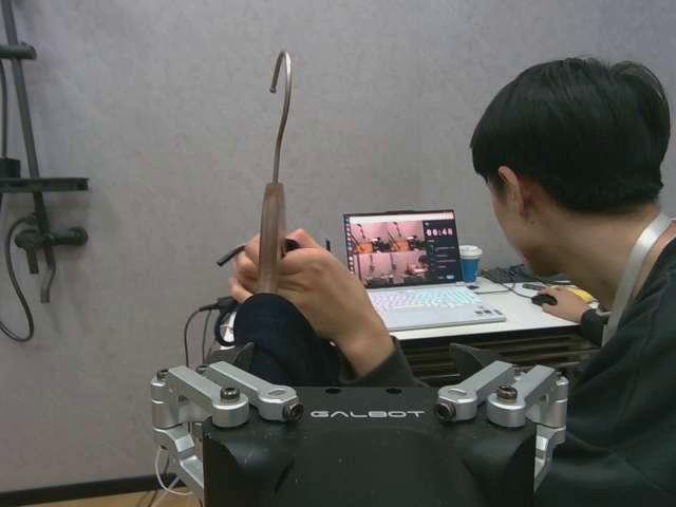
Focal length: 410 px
how far away is the point at (524, 171) from the camera in this shot
I need it in millimeters. Answer in a sentence. Its depth is about 481 mm.
Need depth of the point at (25, 138) from the camera. I need it in millimeters. Tell me briefly. Close to 1196 mm.
Camera distance of the point at (40, 85), in millimeters? Answer in a sentence. It's 1228 mm away.
quick q: the point at (52, 458) under 3200 mm from the cam? Reply YES or NO. YES.
